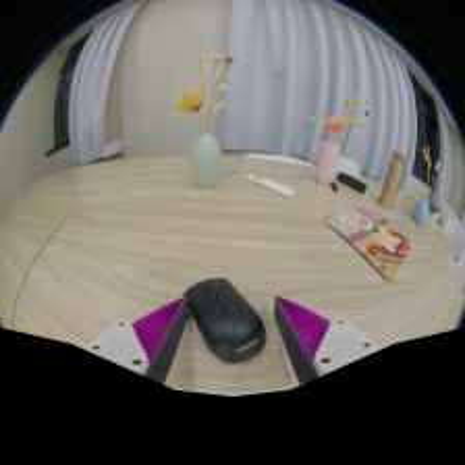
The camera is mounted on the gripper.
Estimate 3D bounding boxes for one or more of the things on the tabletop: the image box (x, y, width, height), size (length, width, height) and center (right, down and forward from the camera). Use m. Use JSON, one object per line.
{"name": "black computer mouse", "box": [185, 278, 81, 85], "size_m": [0.091, 0.050, 0.047], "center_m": [-0.009, 0.085, 0.161]}

